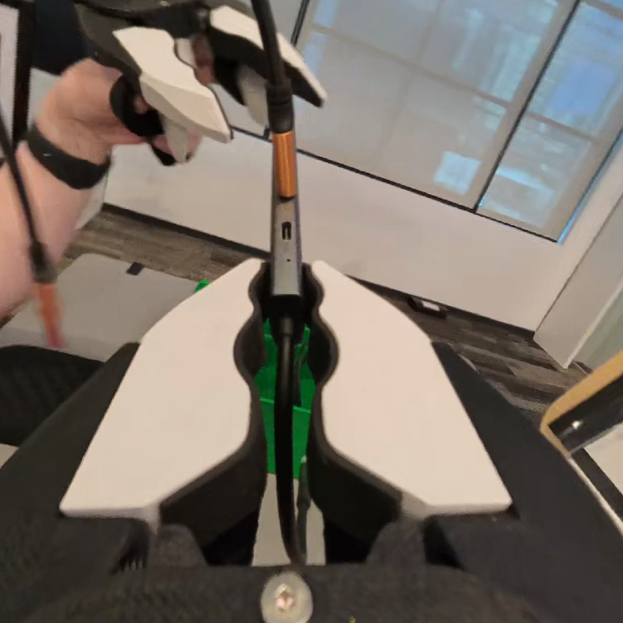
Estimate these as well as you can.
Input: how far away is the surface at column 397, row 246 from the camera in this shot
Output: The camera is separated from the surface at column 397, row 246 by 3.189m.
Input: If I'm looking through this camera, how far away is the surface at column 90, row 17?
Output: The camera sees the surface at column 90, row 17 at a depth of 0.232m.
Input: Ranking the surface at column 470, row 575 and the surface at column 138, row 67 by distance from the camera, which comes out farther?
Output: Between the surface at column 470, row 575 and the surface at column 138, row 67, the greater distance from the camera belongs to the surface at column 138, row 67.
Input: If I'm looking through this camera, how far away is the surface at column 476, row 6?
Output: Measured from the camera, the surface at column 476, row 6 is 2.614m away.
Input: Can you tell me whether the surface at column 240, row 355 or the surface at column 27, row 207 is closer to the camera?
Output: Between the surface at column 240, row 355 and the surface at column 27, row 207, the lens is nearest to the surface at column 240, row 355.
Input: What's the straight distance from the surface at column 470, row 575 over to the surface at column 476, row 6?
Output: The surface at column 470, row 575 and the surface at column 476, row 6 sit about 3.296m from each other.
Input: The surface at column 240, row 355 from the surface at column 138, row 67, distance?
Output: The estimated distance from the surface at column 138, row 67 to the surface at column 240, row 355 is 0.194m.
